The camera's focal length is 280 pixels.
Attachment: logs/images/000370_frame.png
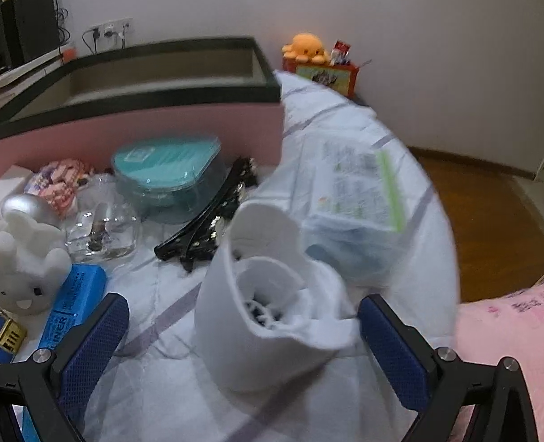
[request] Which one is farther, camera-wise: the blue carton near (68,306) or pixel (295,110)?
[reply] Pixel (295,110)
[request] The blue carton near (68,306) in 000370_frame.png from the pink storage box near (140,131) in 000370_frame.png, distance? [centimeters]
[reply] 11.5 cm
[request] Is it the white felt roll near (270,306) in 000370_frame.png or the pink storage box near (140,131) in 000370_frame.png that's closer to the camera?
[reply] The white felt roll
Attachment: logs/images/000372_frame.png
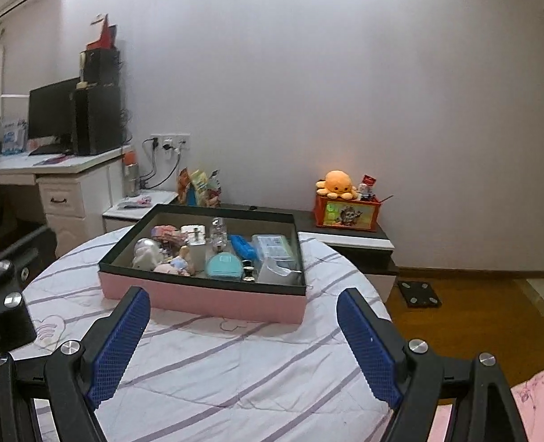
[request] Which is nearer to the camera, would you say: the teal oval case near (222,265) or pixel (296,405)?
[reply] Pixel (296,405)
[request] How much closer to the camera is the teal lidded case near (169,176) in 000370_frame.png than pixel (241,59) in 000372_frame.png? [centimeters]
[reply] 114.6 cm
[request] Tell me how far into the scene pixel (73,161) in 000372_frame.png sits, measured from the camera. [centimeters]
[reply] 105.2 cm
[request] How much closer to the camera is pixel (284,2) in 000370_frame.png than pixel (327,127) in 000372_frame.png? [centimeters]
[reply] 42.9 cm
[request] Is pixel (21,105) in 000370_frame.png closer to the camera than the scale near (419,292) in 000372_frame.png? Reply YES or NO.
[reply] YES
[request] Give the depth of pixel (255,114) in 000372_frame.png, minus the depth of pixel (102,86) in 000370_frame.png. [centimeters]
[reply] 108.8 cm
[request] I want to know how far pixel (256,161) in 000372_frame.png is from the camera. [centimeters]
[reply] 149.2 cm
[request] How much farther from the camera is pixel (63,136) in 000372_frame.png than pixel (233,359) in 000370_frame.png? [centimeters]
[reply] 123.7 cm
